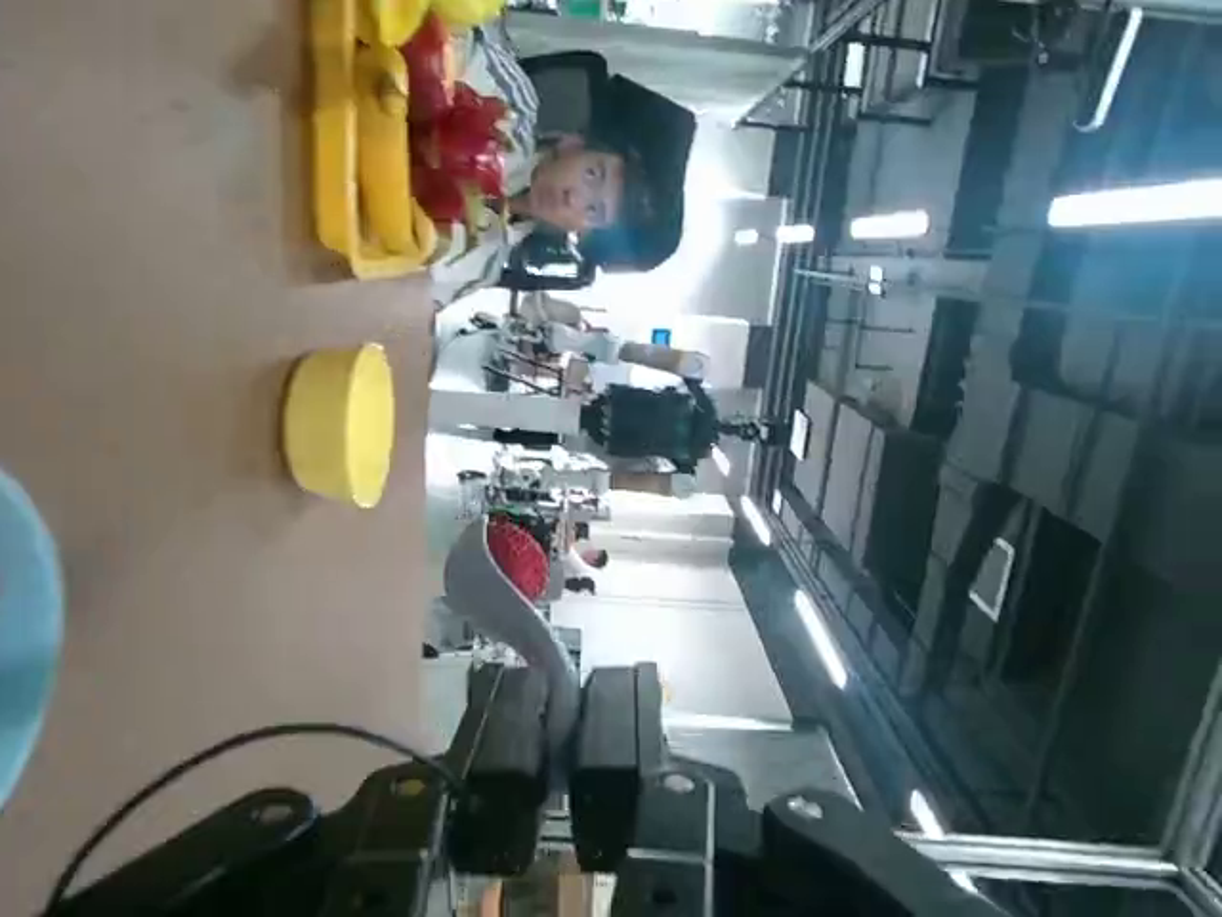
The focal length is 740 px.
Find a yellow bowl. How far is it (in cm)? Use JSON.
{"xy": [340, 425], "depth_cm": 47.3}
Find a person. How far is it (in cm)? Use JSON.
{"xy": [602, 182], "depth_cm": 142.3}
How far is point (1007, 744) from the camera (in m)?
4.346
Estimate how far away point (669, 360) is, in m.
2.504
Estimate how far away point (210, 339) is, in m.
0.387
